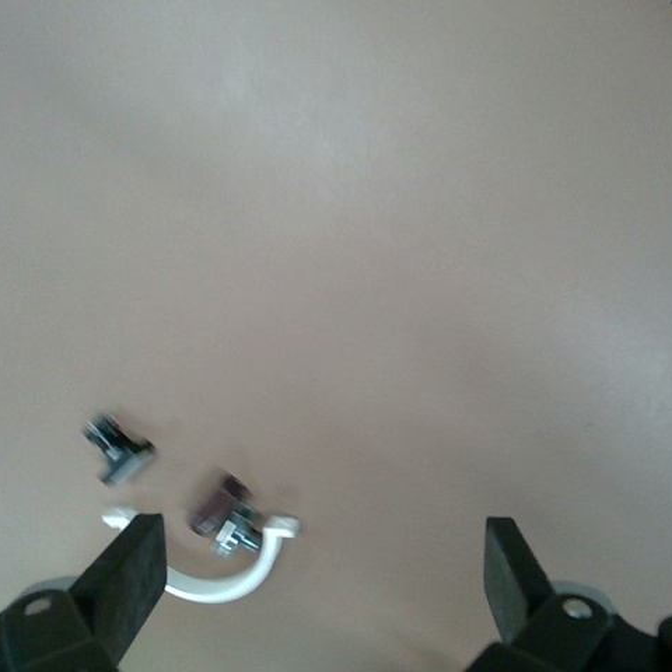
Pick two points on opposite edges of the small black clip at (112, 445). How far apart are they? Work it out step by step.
True size ≈ 6.9 cm
Opposite edges: (92, 421), (135, 472)
Size in the image = √((135 − 92)² + (472 − 421)²) = 67 px
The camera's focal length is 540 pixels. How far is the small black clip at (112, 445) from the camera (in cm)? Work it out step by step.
Distance from the camera = focal length × true size ÷ size in the image = 540 × 6.9 ÷ 67 = 55.6 cm
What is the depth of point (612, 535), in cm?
53.6
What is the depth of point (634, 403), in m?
0.507
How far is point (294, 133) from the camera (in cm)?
48.4
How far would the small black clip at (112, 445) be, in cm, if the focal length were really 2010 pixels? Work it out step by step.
Distance from the camera = focal length × true size ÷ size in the image = 2010 × 6.9 ÷ 67 = 207.0 cm
